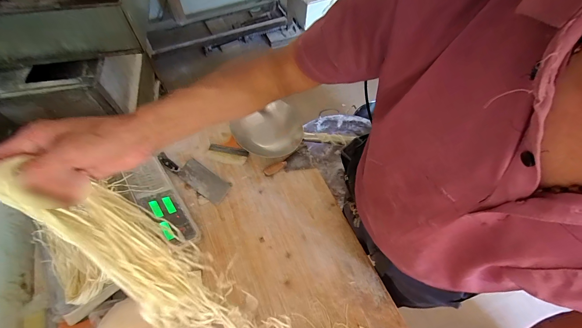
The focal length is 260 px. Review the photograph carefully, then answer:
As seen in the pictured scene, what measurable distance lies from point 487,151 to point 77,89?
1136 millimetres

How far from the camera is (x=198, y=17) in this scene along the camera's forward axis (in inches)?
84.57

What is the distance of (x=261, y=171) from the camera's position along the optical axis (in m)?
0.836

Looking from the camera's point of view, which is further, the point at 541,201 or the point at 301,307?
the point at 301,307

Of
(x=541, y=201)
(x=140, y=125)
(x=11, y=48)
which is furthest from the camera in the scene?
(x=11, y=48)

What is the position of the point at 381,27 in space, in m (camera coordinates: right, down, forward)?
(0.086, -0.129, 0.248)

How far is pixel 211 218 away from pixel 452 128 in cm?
67.1

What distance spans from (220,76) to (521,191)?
384 mm

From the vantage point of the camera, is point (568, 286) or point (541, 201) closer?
point (541, 201)

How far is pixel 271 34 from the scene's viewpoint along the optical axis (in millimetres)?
2150

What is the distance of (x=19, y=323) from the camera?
594 millimetres

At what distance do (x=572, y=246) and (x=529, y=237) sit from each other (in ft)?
0.087

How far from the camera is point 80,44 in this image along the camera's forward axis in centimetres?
85.7

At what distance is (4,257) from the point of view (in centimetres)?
63.5

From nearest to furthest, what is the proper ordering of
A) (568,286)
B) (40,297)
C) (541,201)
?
1. (541,201)
2. (568,286)
3. (40,297)

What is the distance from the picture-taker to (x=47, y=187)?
0.276 m

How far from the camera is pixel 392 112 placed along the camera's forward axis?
297mm

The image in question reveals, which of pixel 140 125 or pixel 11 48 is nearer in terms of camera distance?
pixel 140 125

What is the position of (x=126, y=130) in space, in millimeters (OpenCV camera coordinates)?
(-189, -39, 300)

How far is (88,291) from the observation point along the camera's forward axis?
0.549 m

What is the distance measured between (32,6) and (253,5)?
1574 mm

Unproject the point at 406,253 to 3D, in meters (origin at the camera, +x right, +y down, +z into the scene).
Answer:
(0.179, 0.139, 0.405)

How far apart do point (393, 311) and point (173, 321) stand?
0.561 m
